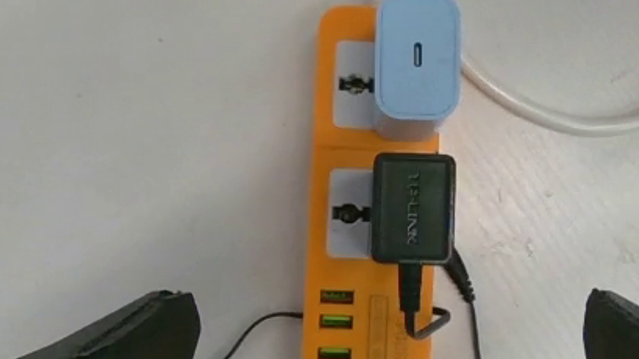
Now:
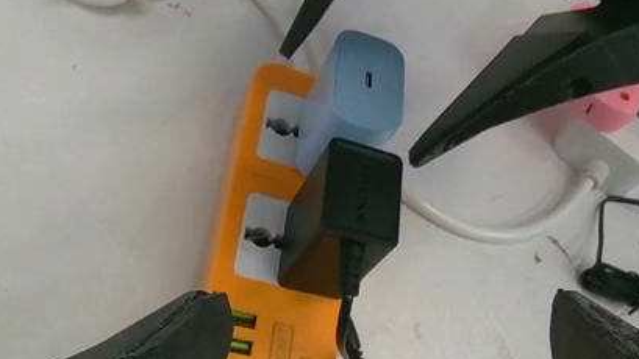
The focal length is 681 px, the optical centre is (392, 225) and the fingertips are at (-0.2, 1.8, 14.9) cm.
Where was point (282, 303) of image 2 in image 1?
[375, 277]
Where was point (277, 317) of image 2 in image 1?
[372, 291]
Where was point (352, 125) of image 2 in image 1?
[400, 120]
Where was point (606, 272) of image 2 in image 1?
out of view
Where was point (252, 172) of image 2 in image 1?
[330, 146]
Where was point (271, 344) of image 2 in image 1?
[369, 315]
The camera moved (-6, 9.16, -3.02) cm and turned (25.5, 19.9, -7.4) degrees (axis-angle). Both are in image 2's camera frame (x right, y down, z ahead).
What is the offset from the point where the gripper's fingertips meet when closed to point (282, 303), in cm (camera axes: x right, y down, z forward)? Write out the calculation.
Same point in image 1: (375, 277)
Lens distortion: small
Corrected for the turn = (375, 277) rotated by (-25.5, -19.9, 7.4) degrees = (67, 617)
Shift in y = 617 - 303 = 314 px
Pixels from centre = 617 - 225 = 392 px
Depth = (focal length * move down - pixels from centre * move ahead) / shift = (681 * 9.16 - 392 * (-3.02)) / 314 = (6237.96 - (-1183.84)) / 314 = 7421.8 / 314 = 23.6 cm
Right of the camera = (x - centre x) * depth / focal length = (282 - 392) * 23.6 / 681 = -3.8 cm
Down from the camera = (y - centre y) * depth / focal length = (303 - 225) * 23.6 / 681 = 2.7 cm
From the fingertips = (right, down, depth) - fingertips = (-3.8, 2.7, 23.6) - (-0.2, 1.8, 14.9) = (-3.6, 0.9, 8.7) cm
Would the fingertips close on that exact spot? no
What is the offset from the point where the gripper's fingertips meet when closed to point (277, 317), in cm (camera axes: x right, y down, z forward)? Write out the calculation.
Same point in image 1: (372, 291)
Lens distortion: small
Corrected for the turn = (372, 291) rotated by (-25.5, -19.9, 7.4) degrees = (59, 637)
Shift in y = 637 - 317 = 320 px
Pixels from centre = 637 - 225 = 412 px
Depth = (focal length * move down - pixels from centre * move ahead) / shift = (681 * 9.16 - 412 * (-3.02)) / 320 = (6237.96 - (-1244.24)) / 320 = 7482.2 / 320 = 23.4 cm
Right of the camera = (x - centre x) * depth / focal length = (277 - 392) * 23.4 / 681 = -4.0 cm
Down from the camera = (y - centre y) * depth / focal length = (317 - 225) * 23.4 / 681 = 3.2 cm
From the fingertips = (right, down, depth) - fingertips = (-4.0, 3.2, 23.4) - (-0.2, 1.8, 14.9) = (-3.8, 1.4, 8.5) cm
Would the fingertips close on that exact spot? no
